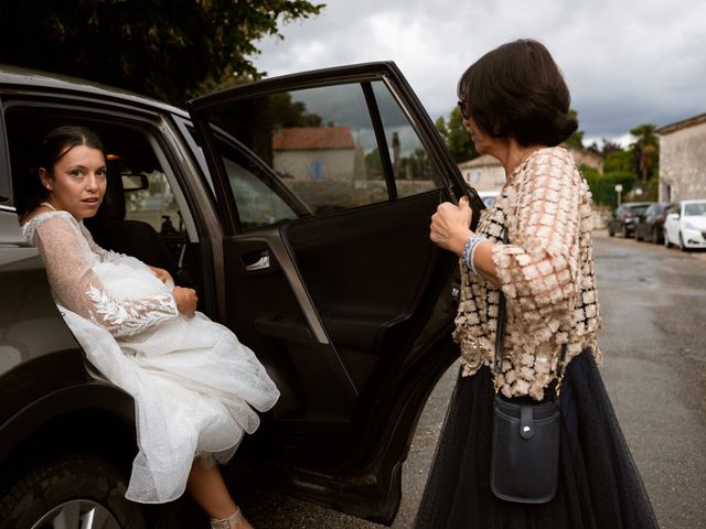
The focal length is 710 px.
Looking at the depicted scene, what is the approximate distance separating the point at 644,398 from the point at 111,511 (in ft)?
14.3

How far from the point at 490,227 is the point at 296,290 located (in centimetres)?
108

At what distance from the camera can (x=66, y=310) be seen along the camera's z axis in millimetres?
2123

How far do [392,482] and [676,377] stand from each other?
425 cm

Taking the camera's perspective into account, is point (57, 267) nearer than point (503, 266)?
No

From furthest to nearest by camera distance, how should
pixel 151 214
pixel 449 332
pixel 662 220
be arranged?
pixel 662 220
pixel 151 214
pixel 449 332

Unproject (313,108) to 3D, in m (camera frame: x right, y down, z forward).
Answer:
(-0.15, -0.59, 2.68)

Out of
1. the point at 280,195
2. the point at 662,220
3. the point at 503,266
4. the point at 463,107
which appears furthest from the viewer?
the point at 662,220

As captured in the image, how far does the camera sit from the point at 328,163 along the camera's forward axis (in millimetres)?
2943

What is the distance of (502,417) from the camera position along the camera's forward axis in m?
1.78

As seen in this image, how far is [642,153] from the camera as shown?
2995 inches

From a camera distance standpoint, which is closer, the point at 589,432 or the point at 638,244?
the point at 589,432

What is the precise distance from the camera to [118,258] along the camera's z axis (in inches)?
105

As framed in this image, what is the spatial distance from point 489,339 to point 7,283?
1260 mm

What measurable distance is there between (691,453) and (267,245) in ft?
9.76

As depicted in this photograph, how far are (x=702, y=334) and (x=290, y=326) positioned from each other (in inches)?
254

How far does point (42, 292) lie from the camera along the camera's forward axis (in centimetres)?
193

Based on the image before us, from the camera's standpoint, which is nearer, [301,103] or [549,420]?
[549,420]

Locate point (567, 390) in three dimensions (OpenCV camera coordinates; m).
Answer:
(0.55, 0.32, 1.82)

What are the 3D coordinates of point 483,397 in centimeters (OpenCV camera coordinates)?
(35, 35, 189)

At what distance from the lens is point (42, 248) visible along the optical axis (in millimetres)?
2213

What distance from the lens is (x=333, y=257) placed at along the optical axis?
277cm

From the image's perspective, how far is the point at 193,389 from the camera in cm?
229
